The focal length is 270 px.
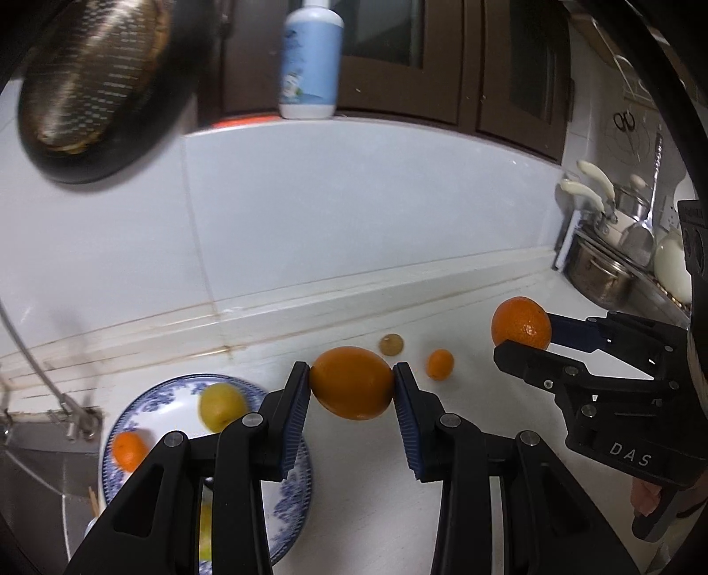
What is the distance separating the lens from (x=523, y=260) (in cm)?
46.1

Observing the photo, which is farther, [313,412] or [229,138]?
[313,412]

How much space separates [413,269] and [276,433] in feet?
1.07

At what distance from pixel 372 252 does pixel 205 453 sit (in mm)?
294

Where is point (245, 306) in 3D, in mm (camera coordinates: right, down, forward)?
(-122, 7, 299)

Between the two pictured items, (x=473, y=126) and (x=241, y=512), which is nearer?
(x=241, y=512)

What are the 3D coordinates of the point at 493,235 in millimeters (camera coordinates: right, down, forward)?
(239, -109, 401)

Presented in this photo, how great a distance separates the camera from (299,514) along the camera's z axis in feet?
0.51

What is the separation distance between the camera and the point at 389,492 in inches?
7.19

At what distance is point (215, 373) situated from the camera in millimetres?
274

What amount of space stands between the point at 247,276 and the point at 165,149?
0.16 m

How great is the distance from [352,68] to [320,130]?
0.405ft

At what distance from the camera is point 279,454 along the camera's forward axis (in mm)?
64

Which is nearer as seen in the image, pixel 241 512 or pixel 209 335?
pixel 241 512

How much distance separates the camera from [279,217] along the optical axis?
25.7cm

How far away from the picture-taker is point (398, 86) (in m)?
0.27

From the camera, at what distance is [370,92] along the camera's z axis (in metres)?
0.26

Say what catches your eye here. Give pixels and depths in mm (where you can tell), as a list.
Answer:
- yellow fruit (221, 406): 197 mm
- blue-patterned plate (146, 405): 211 mm
- brown kiwi (390, 345): 301 mm
- small orange (128, 450)
- smooth orange fruit (352, 383): 100 mm
